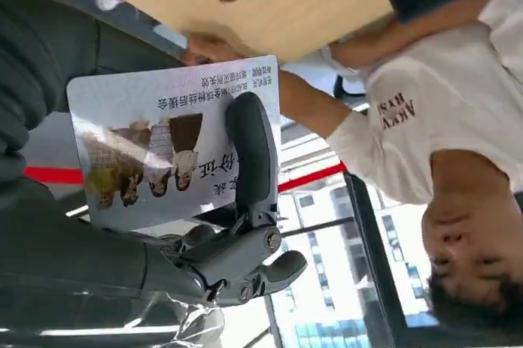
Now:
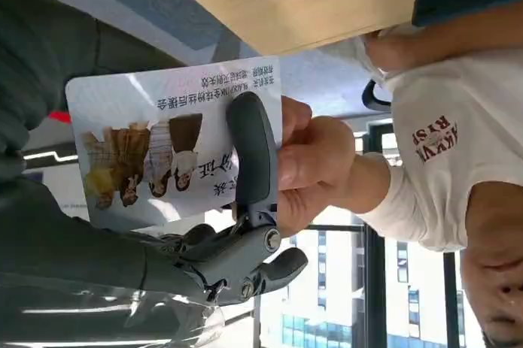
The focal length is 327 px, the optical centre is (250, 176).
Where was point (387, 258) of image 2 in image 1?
[383, 239]
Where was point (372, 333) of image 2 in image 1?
[384, 318]
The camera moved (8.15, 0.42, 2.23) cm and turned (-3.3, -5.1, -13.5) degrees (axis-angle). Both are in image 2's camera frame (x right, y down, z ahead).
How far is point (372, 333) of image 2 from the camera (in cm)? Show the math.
Match in image 1: (384, 318)
Lens distortion: small
Without the rotation = (384, 318) rotated by (3.3, 5.1, 13.5) degrees = (379, 332)
Shift in x = 379 - 372 = 7 px, too small to triangulate
Estimated depth ≈ 313.9 cm
